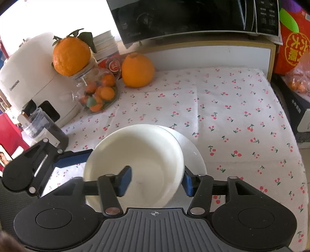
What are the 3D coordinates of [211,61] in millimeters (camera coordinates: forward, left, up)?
(381, -173, 226)

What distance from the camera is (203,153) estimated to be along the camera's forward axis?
0.742 ft

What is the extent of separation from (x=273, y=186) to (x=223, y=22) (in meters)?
0.372

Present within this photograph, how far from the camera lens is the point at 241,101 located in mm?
273

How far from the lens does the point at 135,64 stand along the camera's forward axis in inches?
13.42

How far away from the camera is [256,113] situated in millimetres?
242

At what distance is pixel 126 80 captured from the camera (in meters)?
0.368

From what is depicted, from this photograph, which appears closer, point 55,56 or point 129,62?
point 55,56

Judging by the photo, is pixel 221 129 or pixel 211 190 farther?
pixel 221 129

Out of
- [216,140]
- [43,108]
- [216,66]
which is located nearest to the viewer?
[216,140]

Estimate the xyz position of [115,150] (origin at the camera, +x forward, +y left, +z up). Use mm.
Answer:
(164, 47, -19)

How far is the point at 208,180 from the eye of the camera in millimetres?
87

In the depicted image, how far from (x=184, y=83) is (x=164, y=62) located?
12.4 centimetres

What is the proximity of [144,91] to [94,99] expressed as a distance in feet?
0.447

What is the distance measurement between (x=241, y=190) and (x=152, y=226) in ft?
0.193

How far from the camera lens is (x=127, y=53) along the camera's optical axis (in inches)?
16.45

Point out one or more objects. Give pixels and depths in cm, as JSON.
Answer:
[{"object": "cherry-print tablecloth", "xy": [232, 108], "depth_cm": 26.7}, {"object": "white plate", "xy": [194, 153], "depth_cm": 16.0}, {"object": "white bowl", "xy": [135, 162], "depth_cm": 16.7}]

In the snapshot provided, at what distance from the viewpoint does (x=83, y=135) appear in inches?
13.12
